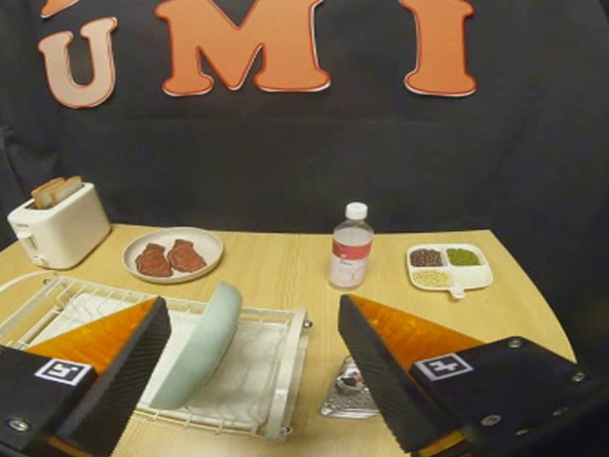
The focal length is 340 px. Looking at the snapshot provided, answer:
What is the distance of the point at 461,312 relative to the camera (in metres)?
0.499

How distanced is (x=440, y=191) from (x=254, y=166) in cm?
41.5

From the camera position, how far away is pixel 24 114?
2.150ft

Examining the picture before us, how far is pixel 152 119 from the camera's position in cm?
64.9

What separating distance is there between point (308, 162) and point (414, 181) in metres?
0.233

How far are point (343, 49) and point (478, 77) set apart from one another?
28.5 cm

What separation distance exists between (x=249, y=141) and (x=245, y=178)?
3.78 inches

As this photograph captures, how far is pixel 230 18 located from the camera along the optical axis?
0.510 metres

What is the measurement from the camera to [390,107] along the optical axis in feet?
1.975

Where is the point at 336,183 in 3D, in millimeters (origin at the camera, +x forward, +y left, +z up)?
(705, -69, 108)

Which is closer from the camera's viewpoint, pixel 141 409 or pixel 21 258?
pixel 141 409

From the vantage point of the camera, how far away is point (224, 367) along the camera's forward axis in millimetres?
394

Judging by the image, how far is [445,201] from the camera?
0.718 metres

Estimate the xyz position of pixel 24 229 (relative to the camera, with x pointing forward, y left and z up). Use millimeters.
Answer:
(473, 518, -22)

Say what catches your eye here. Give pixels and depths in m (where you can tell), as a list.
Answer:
- white toaster (56, 225): 0.502 m
- white wire dish rack (287, 364)
- clear bottle (352, 249)
- pale green plate (204, 349)
- small shiny metal basket (347, 393): 0.345 m

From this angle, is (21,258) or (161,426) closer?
(161,426)

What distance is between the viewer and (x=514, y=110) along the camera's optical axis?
580 mm
